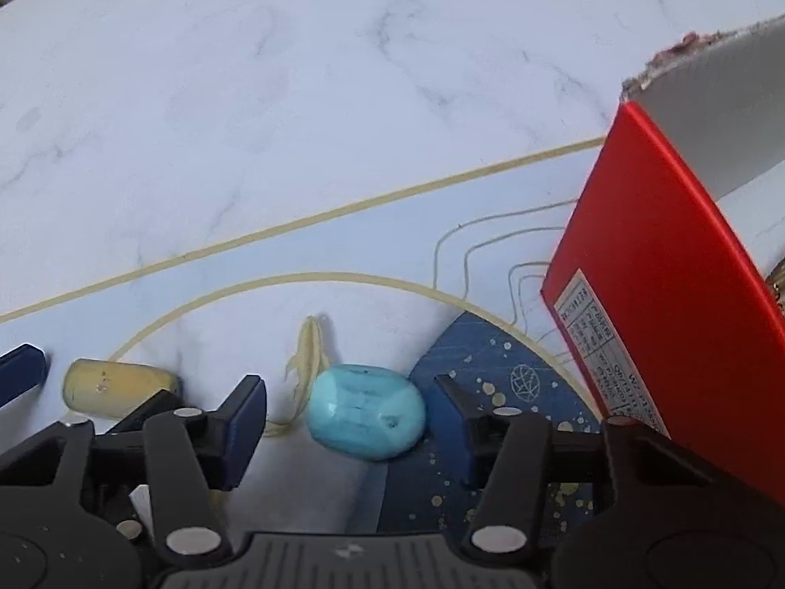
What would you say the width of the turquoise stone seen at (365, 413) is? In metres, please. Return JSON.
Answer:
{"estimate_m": 0.035}
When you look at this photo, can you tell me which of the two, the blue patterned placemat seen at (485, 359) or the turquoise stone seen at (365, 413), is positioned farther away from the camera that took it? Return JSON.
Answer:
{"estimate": "blue patterned placemat"}
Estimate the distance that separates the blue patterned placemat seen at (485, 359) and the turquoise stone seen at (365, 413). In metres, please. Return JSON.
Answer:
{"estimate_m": 0.049}
